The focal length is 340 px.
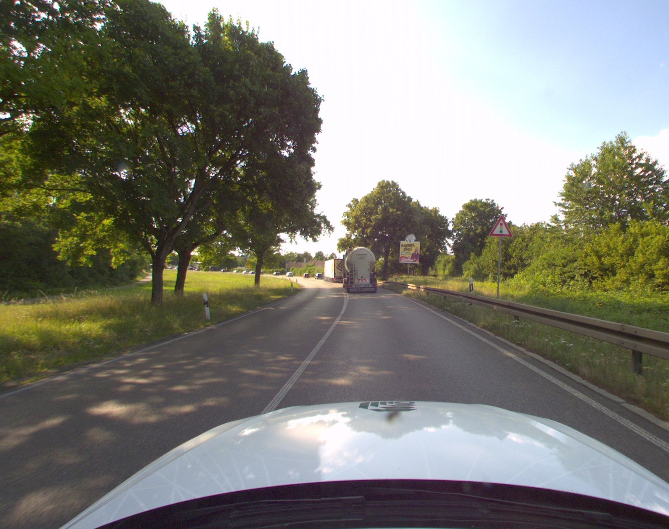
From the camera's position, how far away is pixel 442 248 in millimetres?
70206

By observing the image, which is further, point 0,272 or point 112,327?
point 0,272

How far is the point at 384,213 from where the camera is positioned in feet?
150

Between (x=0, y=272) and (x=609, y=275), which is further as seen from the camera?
(x=0, y=272)

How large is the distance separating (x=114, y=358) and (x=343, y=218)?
4611cm

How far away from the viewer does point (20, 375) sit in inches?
265

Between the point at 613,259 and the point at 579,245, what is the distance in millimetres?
3269

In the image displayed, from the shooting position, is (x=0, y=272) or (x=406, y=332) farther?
(x=0, y=272)

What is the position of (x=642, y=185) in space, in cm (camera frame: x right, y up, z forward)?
(1902, 483, 1873)

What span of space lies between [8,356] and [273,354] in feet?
17.9

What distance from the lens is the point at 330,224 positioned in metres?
42.8

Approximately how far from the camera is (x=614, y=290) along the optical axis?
13279mm

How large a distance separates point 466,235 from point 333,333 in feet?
204

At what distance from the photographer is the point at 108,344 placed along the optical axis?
8.88 metres

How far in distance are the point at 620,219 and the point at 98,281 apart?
191 ft

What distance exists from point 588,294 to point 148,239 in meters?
20.1

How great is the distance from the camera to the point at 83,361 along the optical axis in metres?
7.67

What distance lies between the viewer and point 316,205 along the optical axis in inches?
1572

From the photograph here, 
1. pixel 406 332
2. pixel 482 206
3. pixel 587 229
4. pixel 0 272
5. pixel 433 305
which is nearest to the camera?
pixel 406 332

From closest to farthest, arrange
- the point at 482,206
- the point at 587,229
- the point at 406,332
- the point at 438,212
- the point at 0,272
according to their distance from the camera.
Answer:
the point at 406,332 < the point at 587,229 < the point at 0,272 < the point at 482,206 < the point at 438,212

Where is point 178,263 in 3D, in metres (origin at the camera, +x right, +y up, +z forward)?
(-10.50, -0.01, 25.40)

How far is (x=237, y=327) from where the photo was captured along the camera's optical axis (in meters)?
11.4

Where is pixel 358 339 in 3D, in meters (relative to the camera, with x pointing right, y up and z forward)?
(0.61, -1.73, 7.91)
